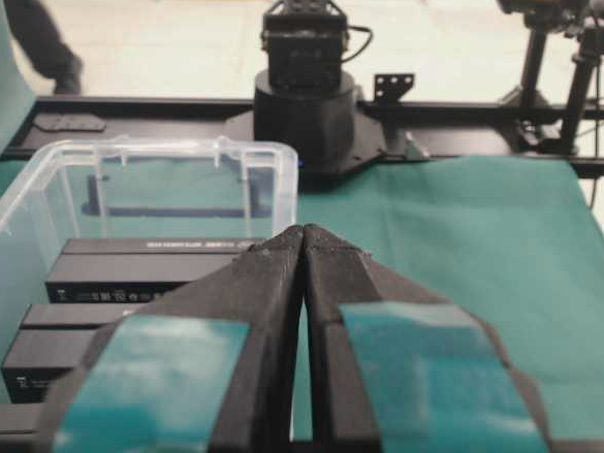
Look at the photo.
> Need depth of the point at (10, 138) from the camera. Use centimetres. Just the number.
83.9
> between the point at (114, 134) and the point at (215, 159) which is further from camera
point at (114, 134)
> how far is it the point at (10, 138) to the point at (48, 377)
Use centimetres. Just the number.
54.8
> How much is the distance from the point at (480, 46) to the point at (375, 8)? Use centimetres. Just the number.
88.2
> the camera and the point at (480, 46) more than 200 centimeters apart?
Yes
> What's the camera's distance to the point at (449, 83)? Use centimetres. Just the number.
313.1
> What is the distance between the point at (215, 159) and the point at (114, 134), measured point to point? Use centimetres. Just the number.
43.9
